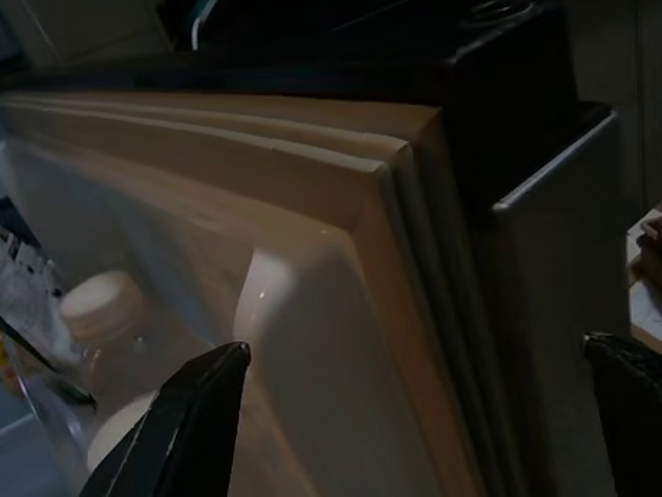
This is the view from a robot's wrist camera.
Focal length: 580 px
From the viewpoint of this photo, point (574, 123) is 6 in away.
Out of point (193, 445) and point (123, 190), the one further from the camera is point (123, 190).
From point (193, 445) to point (167, 104) it is 6 in.
The distance from the camera to point (275, 141) is 6 in.
In terms of distance to the camera, between point (537, 293) and point (167, 104) the larger belongs to point (167, 104).
Along the camera's viewing axis, point (236, 150) is 6 in out.
